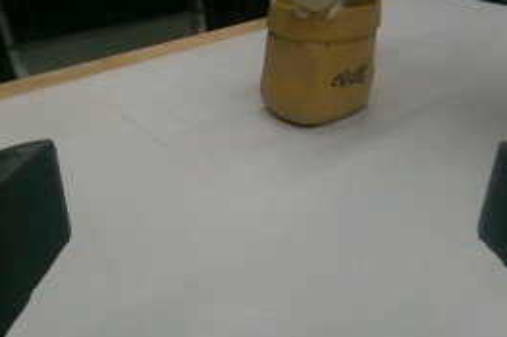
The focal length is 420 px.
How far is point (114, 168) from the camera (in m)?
0.261
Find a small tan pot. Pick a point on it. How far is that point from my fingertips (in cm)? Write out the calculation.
Where the fingertips would meet: at (271, 163), depth ≈ 10.8 cm
Small tan pot: at (319, 60), depth ≈ 26.9 cm
Forward = object depth − fingertip depth = 26.9 − 10.8 = 16.1 cm
Right of the fingertips ≈ 3.7 cm
Down from the fingertips ≈ -7.3 cm
Straight-line distance = √(forward² + right² + down²) = √(16.1² + 3.7² + (-7.3)²) = 18.1 cm
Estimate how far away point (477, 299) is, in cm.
17.3
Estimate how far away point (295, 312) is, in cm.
17.0
